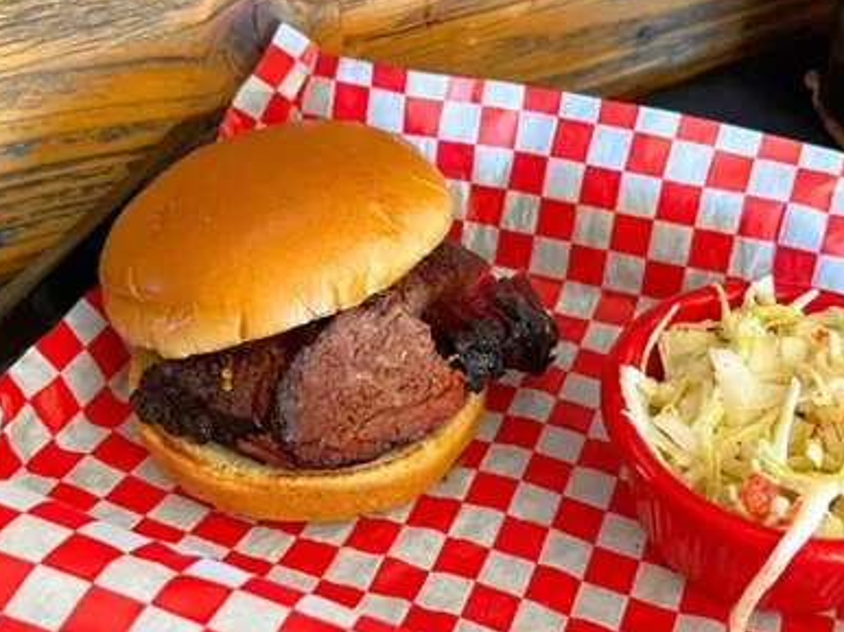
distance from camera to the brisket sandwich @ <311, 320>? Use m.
0.499 meters.
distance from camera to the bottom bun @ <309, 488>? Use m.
0.507 meters.
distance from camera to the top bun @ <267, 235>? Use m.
0.497 meters.
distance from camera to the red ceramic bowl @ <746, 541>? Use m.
0.473 meters.
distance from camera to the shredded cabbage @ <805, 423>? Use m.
0.491 meters.
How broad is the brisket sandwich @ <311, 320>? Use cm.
12.6 centimeters.
